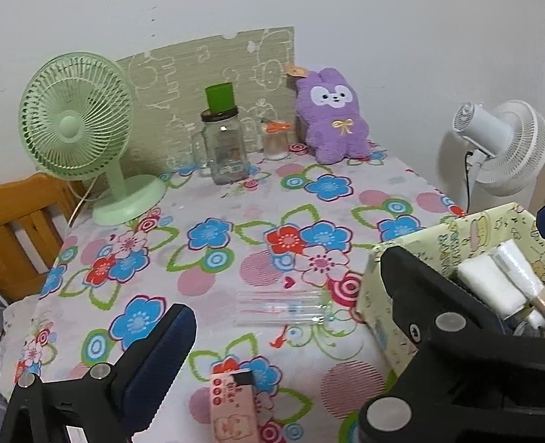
**Question:** From where this photo was taken, how far away is the pink packet at [236, 419]? Use a full sentence.
**Answer:** The camera is separated from the pink packet at [236, 419] by 0.219 m.

**Question:** Would pixel [162, 175] be farther from the viewpoint than the desk at [227, 221]?
**Answer:** yes

**Question:** What is the direct line distance between the desk at [227, 221] and the pink packet at [236, 419]? Use a full sentence.
**Answer:** Measured in 3D, the distance from the desk at [227, 221] to the pink packet at [236, 419] is 0.316 m.

**Question:** Compare the depth of pixel [384, 384] and pixel [493, 189]; which is closer to the camera? Use a full sentence.
**Answer:** Between pixel [493, 189] and pixel [384, 384], the nearer to the camera turns out to be pixel [384, 384].

**Question:** How far into the scene is pixel [111, 193], counting from the camera? Use a full sentence.
**Answer:** Measured from the camera, pixel [111, 193] is 0.591 m away.

**Question:** How far is pixel [162, 175] located from pixel [493, 189]? Tell me briefly.
**Answer:** Straight-line distance, pixel [162, 175] to pixel [493, 189]: 0.843 m.

